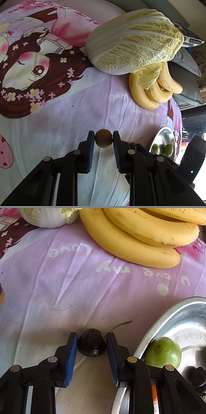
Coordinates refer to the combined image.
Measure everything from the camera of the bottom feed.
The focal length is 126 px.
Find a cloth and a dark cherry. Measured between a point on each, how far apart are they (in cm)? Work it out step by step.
Cloth: pixel (57, 285), depth ≈ 14.3 cm
Dark cherry: pixel (91, 346), depth ≈ 11.2 cm
Offset in the image plane ≈ 7.2 cm
Depth offset = 14.3 - 11.2 = 3.1 cm
Straight-line distance = √(offset in the image plane² + depth offset²) = √(7.2² + 3.1²) = 7.8 cm
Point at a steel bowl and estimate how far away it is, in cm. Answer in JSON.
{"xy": [197, 314], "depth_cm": 12.9}
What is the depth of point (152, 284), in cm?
15.2
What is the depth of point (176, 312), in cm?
11.0
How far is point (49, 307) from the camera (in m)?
0.136
